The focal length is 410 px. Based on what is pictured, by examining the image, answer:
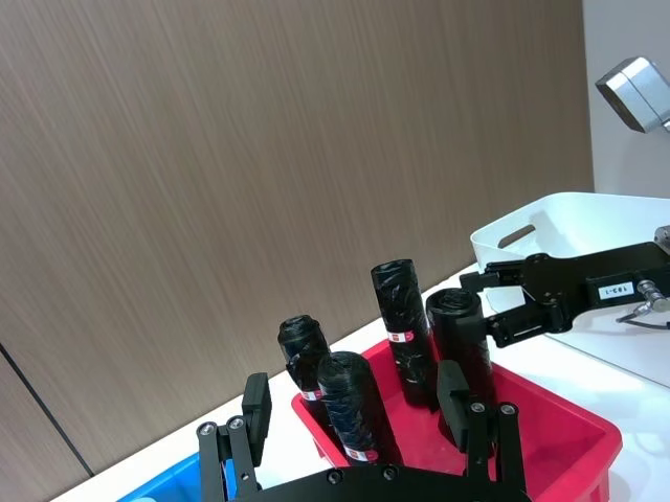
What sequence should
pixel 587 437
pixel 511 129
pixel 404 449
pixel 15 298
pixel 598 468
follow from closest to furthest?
pixel 598 468
pixel 587 437
pixel 404 449
pixel 15 298
pixel 511 129

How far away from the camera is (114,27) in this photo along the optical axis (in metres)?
0.446

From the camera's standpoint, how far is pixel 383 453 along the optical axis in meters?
0.306

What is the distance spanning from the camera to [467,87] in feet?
2.168

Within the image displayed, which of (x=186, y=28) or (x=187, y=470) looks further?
(x=186, y=28)

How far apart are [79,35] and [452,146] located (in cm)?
52.1

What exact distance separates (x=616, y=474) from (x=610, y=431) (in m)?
0.081

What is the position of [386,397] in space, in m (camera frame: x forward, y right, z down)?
(0.478, 0.058, 0.178)

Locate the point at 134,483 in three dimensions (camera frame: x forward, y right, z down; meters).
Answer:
(0.470, -0.232, 0.275)

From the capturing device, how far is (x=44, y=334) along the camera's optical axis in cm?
45.5

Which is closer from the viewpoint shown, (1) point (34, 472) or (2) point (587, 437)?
(2) point (587, 437)

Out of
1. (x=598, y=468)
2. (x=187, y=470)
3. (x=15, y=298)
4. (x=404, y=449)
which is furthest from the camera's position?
(x=15, y=298)

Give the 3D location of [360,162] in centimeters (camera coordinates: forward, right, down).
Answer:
(59.9, 3.5, -12.0)

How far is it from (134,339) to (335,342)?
0.279 m

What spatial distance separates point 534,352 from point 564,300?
239 mm

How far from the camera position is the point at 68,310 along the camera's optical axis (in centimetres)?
46.3

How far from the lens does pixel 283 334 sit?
0.376 metres

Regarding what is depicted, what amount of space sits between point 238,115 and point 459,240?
1.360 feet

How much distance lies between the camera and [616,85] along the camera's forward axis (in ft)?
0.834

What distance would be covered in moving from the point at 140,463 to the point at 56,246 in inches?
10.96

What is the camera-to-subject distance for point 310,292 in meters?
0.596

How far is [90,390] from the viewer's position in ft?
1.586

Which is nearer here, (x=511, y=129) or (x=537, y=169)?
(x=511, y=129)
